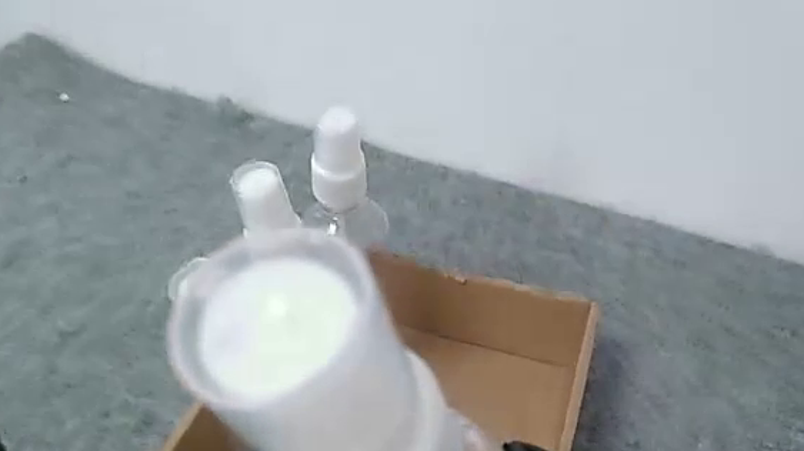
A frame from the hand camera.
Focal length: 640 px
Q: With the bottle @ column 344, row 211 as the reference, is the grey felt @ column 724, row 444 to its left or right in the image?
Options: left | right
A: right
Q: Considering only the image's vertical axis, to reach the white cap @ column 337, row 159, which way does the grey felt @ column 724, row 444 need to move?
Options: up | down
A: up
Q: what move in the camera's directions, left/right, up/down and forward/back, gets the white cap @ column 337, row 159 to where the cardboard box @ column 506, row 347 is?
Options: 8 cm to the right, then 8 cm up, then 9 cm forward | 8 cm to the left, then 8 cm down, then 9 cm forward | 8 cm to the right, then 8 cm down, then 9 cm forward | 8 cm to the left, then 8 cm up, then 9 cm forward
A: 8 cm to the right, then 8 cm down, then 9 cm forward
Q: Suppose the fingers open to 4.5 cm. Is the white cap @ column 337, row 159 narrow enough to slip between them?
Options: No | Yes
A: Yes
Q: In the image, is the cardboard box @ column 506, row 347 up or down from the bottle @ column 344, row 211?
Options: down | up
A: down
